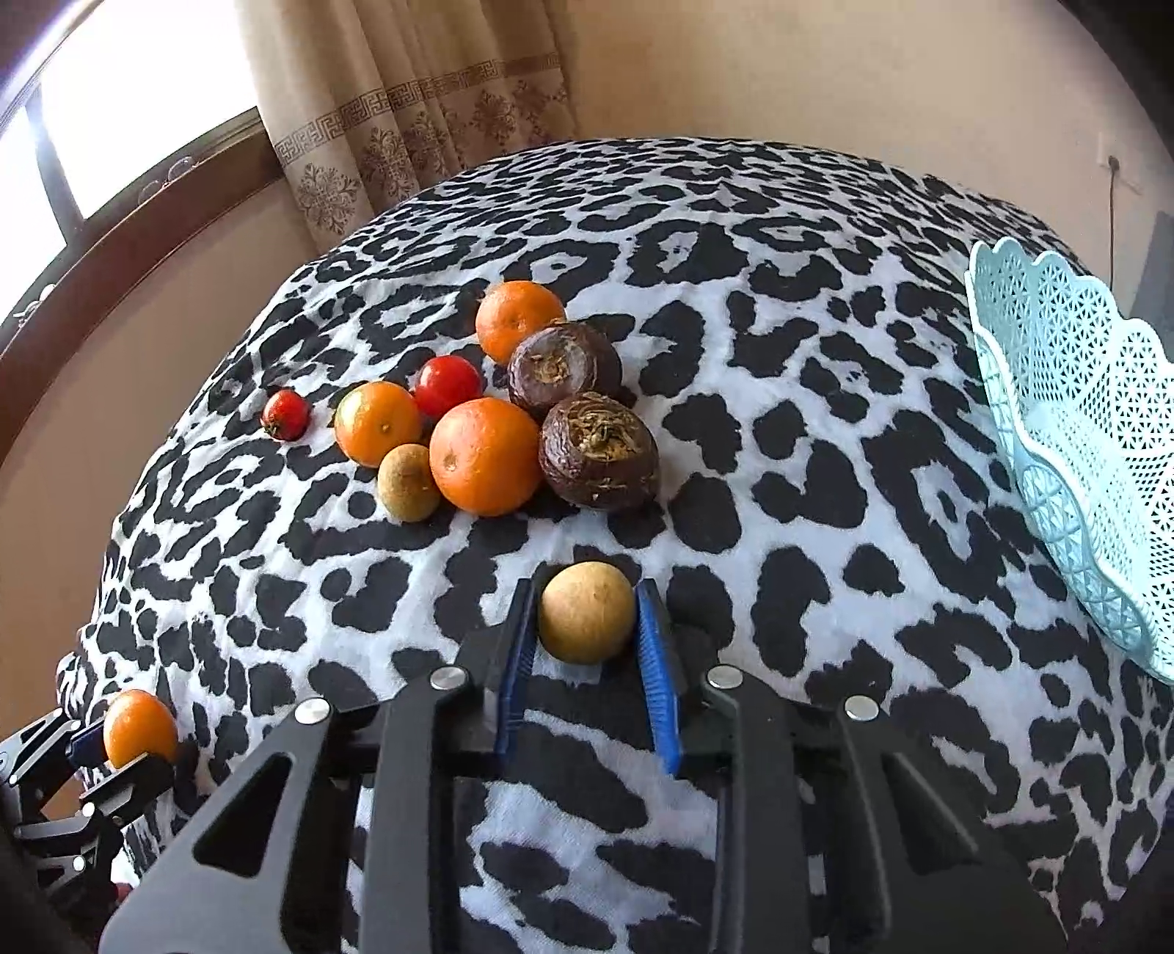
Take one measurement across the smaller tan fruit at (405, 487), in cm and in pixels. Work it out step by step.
Physical size: about 2.8 cm
Edges: (394, 447), (416, 523)
Apparent size = sqrt((416 - 394)^2 + (523 - 447)^2) = 79 px
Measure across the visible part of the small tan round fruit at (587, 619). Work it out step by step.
Physical size: about 2.7 cm
Edges: (587, 562), (587, 663)
Apparent size = 663 - 562 = 101 px
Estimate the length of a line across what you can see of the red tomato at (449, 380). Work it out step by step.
Physical size: about 2.9 cm
Edges: (414, 401), (474, 366)
Apparent size = sqrt((474 - 414)^2 + (401 - 366)^2) = 69 px
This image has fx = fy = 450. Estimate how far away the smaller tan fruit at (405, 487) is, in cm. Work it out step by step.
Depth = focal length * physical size / apparent size = 450 * 2.8 / 79 = 15.9 cm
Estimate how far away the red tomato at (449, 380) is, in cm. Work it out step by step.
Depth = focal length * physical size / apparent size = 450 * 2.9 / 69 = 18.9 cm
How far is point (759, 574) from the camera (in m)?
0.125
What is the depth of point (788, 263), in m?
0.207
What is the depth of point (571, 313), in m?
0.215
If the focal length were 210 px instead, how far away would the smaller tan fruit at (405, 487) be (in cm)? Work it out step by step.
Depth = focal length * physical size / apparent size = 210 * 2.8 / 79 = 7.4 cm
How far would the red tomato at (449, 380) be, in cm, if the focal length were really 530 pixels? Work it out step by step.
Depth = focal length * physical size / apparent size = 530 * 2.9 / 69 = 22.3 cm
